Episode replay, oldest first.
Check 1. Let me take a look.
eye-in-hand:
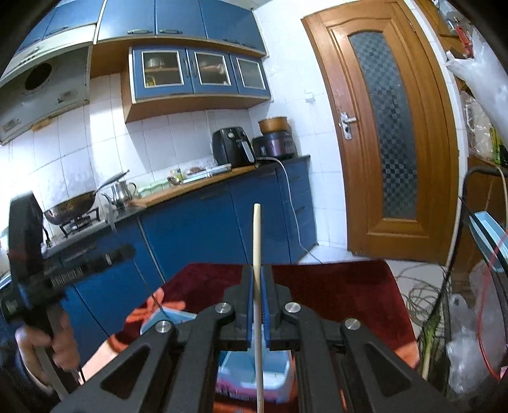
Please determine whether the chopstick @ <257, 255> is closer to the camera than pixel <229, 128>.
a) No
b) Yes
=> b
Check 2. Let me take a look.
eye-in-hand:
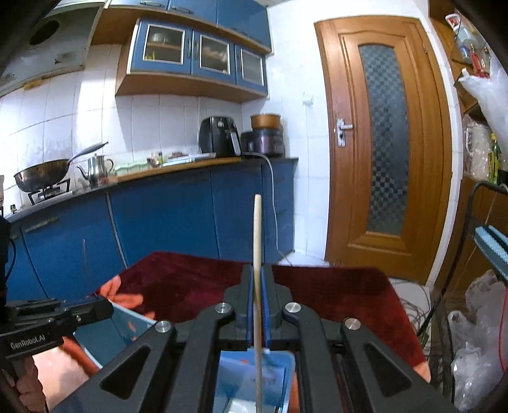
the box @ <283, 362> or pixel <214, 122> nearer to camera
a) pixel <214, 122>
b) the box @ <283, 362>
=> b
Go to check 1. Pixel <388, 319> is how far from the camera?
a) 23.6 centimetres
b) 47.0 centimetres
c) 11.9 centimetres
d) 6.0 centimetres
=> a
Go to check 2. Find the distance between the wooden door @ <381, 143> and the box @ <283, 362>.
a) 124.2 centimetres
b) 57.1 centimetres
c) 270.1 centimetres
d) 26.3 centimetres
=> a
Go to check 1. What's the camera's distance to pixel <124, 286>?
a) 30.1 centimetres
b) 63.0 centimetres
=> b
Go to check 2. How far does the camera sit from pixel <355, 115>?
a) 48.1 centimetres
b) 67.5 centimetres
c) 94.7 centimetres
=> c
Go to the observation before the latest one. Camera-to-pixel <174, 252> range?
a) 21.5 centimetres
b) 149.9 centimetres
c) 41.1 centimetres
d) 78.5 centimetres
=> d
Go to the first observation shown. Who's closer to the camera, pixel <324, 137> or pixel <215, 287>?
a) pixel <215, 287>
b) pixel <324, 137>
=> a
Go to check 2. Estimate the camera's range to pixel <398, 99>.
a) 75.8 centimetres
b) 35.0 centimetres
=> a
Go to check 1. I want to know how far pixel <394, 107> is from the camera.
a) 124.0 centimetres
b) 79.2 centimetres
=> b
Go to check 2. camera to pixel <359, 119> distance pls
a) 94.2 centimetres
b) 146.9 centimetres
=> a
